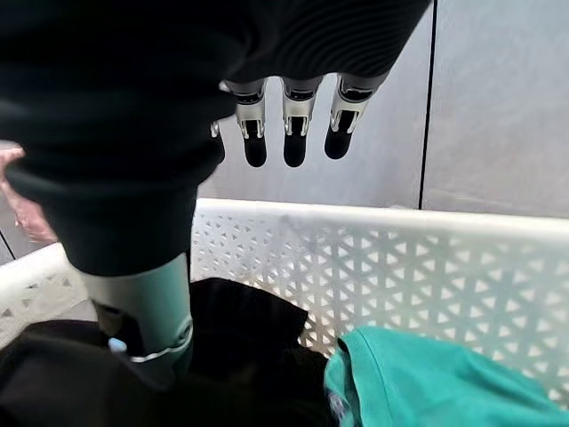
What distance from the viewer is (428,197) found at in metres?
0.489

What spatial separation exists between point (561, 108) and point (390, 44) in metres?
0.422

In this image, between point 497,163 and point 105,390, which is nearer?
point 105,390

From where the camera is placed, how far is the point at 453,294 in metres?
0.109

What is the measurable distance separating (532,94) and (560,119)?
0.045 metres

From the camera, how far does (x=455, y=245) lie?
100 mm

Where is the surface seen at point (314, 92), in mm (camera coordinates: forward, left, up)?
(137, -21, 66)

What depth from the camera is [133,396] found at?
13.0 centimetres

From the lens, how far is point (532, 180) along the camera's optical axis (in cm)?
37.4

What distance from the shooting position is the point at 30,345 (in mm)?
135

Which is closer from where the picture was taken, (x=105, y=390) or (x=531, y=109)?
(x=105, y=390)

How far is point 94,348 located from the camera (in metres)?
0.150

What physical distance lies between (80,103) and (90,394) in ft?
0.476

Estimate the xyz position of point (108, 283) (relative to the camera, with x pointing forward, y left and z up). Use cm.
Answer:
(6.2, 3.6, -1.3)

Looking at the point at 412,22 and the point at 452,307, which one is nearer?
the point at 412,22

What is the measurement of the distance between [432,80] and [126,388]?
0.525 m

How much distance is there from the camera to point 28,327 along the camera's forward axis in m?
0.149
